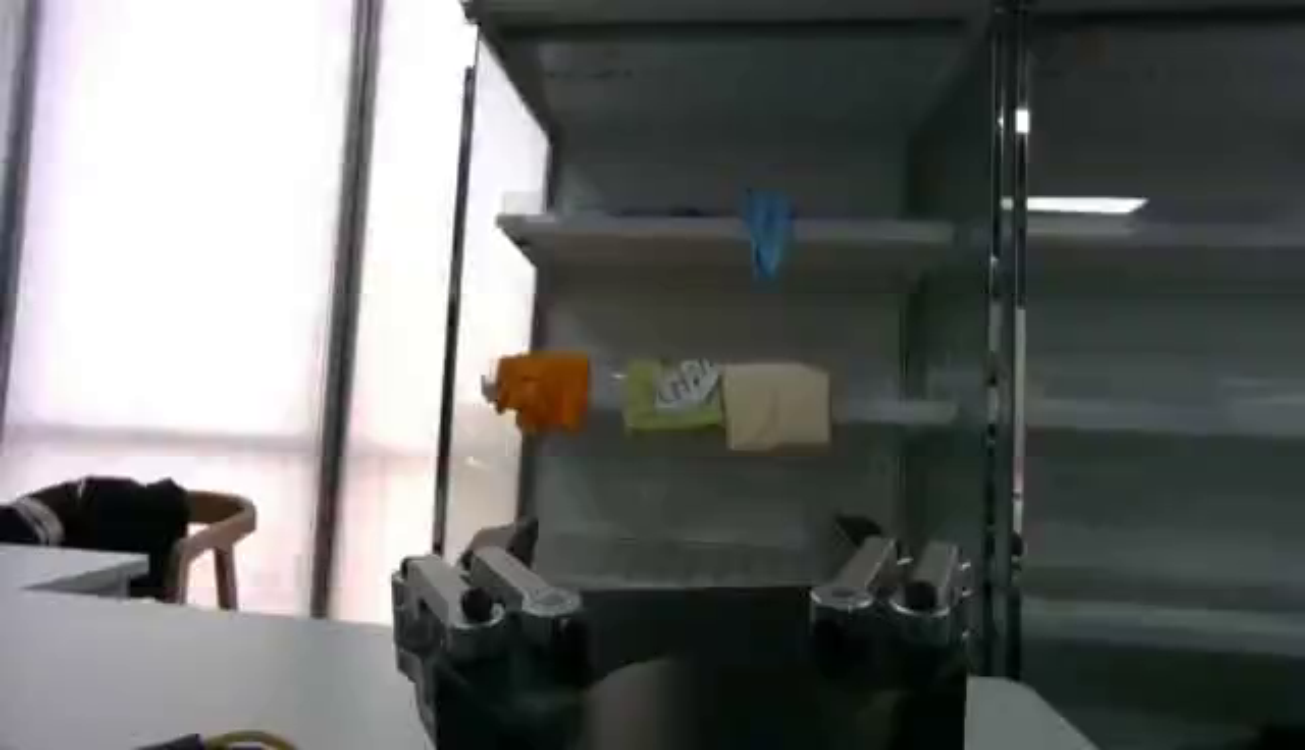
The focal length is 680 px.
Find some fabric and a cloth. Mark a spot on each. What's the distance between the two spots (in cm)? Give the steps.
Fabric: at (541, 382), depth ≈ 129.0 cm
Cloth: at (777, 392), depth ≈ 125.3 cm
Difference across the image ≈ 44.5 cm
Depth difference = 129.0 - 125.3 = 3.7 cm
Total distance = √(difference across the image² + depth difference²) = √(44.5² + 3.7²) = 44.7 cm
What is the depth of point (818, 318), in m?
1.638
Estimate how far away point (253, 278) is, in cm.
210.0
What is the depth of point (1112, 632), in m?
1.134
